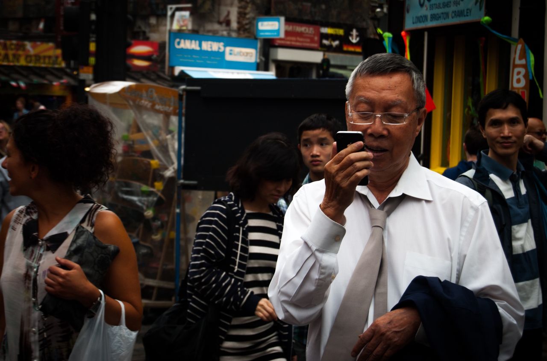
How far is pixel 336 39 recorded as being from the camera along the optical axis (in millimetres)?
34531

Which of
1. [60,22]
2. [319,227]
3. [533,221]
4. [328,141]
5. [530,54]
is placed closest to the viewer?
[319,227]

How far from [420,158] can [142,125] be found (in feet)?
11.3

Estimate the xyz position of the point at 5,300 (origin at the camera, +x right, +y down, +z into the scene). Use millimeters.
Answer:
(-1148, 515, 2617)

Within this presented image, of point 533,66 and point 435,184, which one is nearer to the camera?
point 435,184

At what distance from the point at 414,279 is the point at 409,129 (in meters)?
0.54

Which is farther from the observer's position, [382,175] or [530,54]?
[530,54]

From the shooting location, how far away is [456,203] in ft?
6.93

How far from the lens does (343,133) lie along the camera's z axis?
6.50 ft

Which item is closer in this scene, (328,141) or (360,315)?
(360,315)

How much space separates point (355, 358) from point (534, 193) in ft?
6.95

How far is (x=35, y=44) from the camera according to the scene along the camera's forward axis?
1001 inches

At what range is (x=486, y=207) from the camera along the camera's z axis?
211cm

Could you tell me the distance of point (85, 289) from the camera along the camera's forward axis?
2.44 m

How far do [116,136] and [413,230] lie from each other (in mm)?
4973

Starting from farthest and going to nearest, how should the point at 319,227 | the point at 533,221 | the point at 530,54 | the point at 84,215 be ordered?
the point at 530,54, the point at 533,221, the point at 84,215, the point at 319,227

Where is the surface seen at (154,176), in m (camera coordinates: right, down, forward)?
(-1.30, -0.05, 6.64)

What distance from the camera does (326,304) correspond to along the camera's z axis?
207 cm

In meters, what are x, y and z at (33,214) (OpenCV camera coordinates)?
(-1.08, 0.15, 2.75)

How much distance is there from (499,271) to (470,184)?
147 cm

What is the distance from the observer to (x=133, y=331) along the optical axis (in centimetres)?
269

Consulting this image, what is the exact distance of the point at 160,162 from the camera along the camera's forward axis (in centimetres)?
667

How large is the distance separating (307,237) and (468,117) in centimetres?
594
